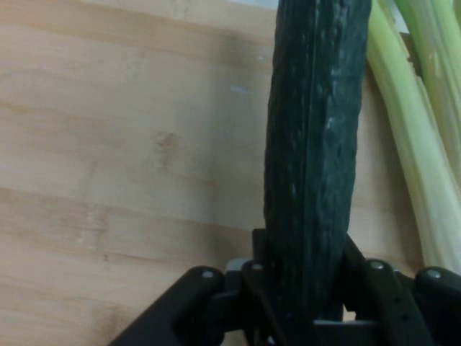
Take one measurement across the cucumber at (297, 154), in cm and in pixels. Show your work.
Actual span ≈ 2.9 cm
Endpoints: (266, 152), (354, 160)
Span in pixels = √((354 − 266)² + (160 − 152)²) = 88 px
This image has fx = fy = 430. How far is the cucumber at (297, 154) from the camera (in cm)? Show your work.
Depth = focal length × actual span / span in pixels = 430 × 2.9 / 88 = 14.2 cm
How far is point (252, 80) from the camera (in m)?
0.244
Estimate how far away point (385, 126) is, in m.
0.239
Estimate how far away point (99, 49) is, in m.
0.243
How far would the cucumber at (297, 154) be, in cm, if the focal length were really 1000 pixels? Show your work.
Depth = focal length × actual span / span in pixels = 1000 × 2.9 / 88 = 33.0 cm
